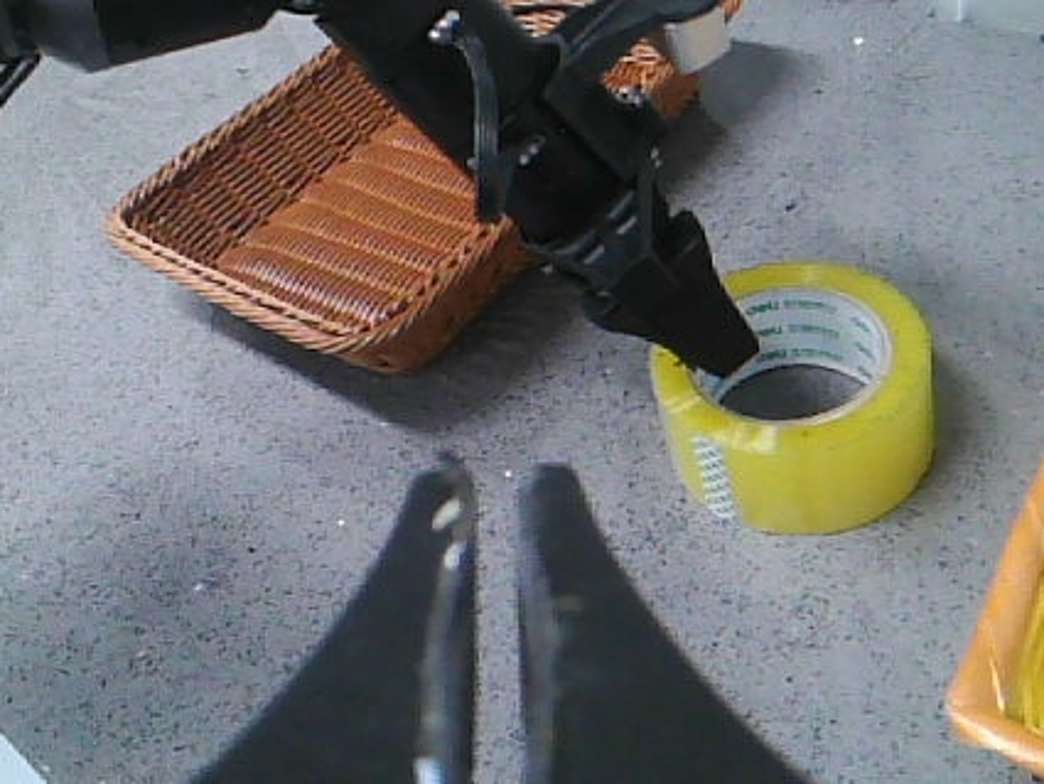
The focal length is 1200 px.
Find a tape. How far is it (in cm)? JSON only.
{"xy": [824, 473], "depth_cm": 45.5}
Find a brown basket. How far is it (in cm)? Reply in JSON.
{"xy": [315, 217], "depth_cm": 72.3}
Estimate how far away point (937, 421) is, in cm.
50.1
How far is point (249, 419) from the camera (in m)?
0.618
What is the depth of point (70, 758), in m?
0.490
